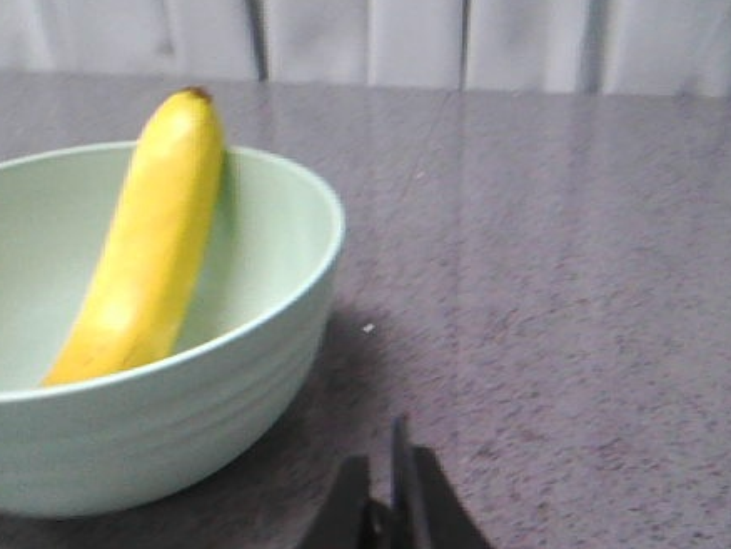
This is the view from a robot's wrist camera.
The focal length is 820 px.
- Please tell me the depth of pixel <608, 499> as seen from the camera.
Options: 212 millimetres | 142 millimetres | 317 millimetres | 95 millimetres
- 317 millimetres
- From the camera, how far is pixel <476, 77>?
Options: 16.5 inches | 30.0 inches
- 30.0 inches
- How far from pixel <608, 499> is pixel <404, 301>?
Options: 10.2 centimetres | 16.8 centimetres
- 16.8 centimetres
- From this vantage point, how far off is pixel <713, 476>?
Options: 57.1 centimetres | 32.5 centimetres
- 32.5 centimetres
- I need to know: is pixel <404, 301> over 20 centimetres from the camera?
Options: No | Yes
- Yes
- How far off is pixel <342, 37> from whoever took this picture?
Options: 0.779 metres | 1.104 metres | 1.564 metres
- 0.779 metres
